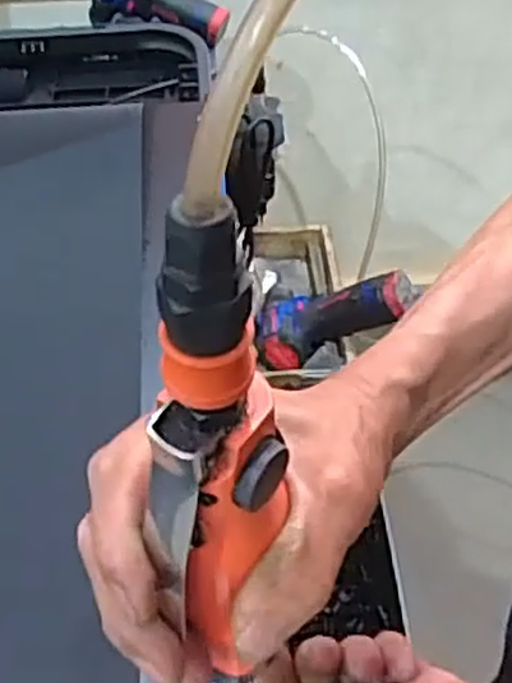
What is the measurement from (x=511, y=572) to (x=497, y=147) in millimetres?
741

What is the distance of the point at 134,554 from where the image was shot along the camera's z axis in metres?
0.271

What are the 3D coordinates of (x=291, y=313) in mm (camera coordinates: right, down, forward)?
(43, -37, 1042)

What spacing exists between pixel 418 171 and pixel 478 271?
1.215m

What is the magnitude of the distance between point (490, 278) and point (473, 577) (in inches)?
47.83

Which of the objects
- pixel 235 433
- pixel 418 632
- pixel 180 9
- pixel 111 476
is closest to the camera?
pixel 235 433

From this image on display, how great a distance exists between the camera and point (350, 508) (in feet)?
0.972

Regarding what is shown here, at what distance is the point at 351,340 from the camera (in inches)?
40.16

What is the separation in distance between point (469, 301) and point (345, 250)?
127.2cm

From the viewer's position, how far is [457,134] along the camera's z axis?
4.951ft

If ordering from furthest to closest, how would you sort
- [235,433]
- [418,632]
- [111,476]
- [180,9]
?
1. [418,632]
2. [180,9]
3. [111,476]
4. [235,433]

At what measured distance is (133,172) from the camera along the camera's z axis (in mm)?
754

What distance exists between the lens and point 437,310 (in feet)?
1.264

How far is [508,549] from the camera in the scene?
151.9 cm

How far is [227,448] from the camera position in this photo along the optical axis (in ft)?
0.808

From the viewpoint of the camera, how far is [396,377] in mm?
363

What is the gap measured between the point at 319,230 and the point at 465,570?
68.8 centimetres

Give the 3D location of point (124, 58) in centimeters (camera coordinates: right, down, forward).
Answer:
(-15.0, -32.3, 91.9)

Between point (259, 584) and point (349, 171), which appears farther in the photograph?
point (349, 171)

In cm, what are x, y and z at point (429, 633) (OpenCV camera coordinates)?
(27.9, 46.8, 147.9)

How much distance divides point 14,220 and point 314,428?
48.8 centimetres

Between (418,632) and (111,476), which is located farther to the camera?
(418,632)

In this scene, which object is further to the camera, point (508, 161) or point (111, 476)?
point (508, 161)
